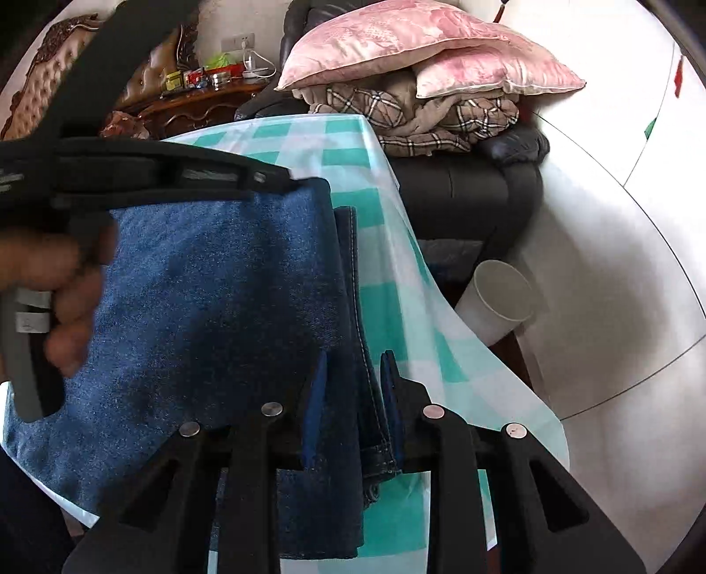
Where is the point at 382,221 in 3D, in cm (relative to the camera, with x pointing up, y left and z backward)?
(5.7, -2.1, -21.5)

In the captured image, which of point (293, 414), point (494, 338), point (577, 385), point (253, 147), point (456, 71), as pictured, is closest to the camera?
point (293, 414)

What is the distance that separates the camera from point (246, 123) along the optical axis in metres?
0.37

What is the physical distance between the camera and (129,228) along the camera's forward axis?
0.531 feet

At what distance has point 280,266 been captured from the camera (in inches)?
5.48

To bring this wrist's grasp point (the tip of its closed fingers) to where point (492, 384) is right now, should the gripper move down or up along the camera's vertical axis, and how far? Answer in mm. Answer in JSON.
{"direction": "down", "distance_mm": 47}

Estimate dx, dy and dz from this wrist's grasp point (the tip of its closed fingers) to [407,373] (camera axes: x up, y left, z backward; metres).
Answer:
(-0.007, -0.027, -0.011)

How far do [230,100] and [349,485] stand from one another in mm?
1170

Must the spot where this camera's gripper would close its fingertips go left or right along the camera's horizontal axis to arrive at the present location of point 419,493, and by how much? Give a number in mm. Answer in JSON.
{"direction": "right", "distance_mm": 29}

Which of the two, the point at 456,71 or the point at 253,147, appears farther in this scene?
the point at 456,71

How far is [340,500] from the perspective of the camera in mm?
78

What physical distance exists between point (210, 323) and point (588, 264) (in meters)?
0.80

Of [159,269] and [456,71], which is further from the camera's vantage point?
[456,71]

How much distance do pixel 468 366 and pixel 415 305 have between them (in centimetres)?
10.8

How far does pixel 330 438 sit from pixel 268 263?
93 millimetres

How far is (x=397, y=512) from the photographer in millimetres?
96

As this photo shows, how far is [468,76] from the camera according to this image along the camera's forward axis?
460 mm

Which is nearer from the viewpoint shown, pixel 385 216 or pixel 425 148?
pixel 385 216

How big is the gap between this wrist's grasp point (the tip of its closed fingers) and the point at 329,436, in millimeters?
42

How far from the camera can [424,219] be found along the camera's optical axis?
67.0 cm

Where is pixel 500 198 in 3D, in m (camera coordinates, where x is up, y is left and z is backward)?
(0.255, -0.393, -0.636)

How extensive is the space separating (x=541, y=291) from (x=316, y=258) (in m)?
0.84

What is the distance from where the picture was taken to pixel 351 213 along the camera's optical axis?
6.79 inches

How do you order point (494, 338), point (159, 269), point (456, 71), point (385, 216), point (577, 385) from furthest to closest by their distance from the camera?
point (494, 338) > point (577, 385) > point (456, 71) > point (385, 216) > point (159, 269)

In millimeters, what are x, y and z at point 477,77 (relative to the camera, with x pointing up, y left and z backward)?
(521, -294, -455)

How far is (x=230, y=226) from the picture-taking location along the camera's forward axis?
152mm

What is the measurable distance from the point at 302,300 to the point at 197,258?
0.246 feet
